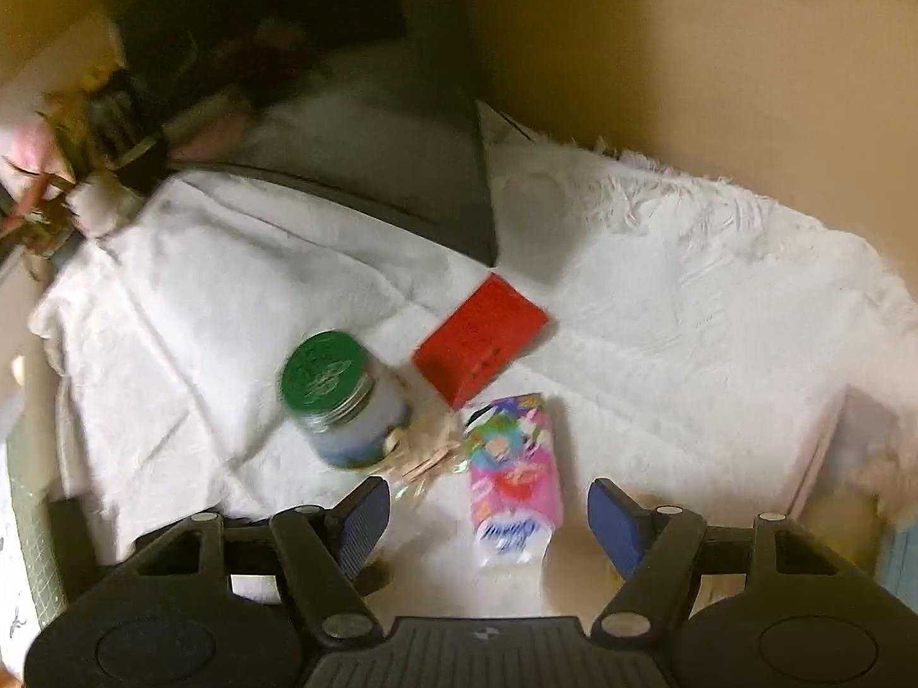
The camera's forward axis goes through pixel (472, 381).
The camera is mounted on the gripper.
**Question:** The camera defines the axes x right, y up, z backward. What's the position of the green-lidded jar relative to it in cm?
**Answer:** (-8.6, -1.3, -27.5)

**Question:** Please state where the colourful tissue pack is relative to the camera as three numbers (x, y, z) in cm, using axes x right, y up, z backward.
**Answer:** (1.5, -5.4, -28.1)

